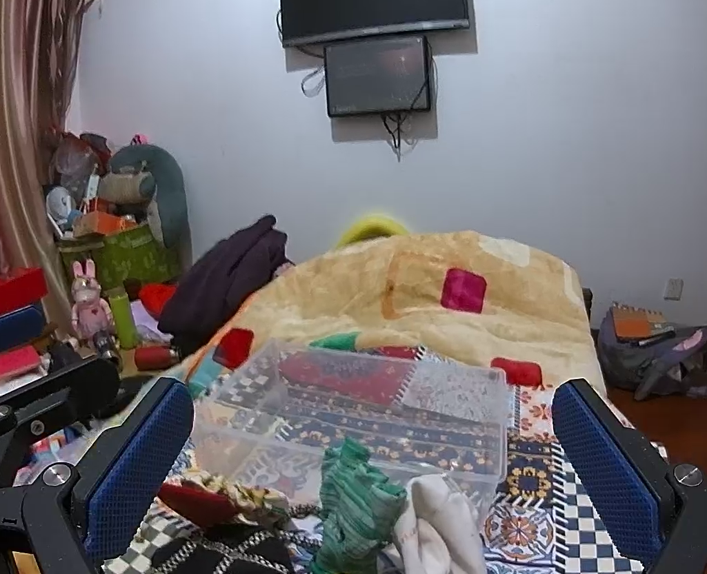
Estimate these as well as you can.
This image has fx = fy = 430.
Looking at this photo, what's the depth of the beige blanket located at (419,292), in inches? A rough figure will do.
32 inches from the camera.
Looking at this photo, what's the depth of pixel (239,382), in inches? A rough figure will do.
16 inches from the camera.
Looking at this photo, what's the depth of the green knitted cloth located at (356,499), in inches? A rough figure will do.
9 inches from the camera.
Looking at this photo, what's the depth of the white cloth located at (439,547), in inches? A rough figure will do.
9 inches from the camera.
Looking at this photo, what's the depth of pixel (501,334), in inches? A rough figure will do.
28 inches from the camera.
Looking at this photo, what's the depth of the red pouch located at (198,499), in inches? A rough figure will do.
10 inches from the camera.
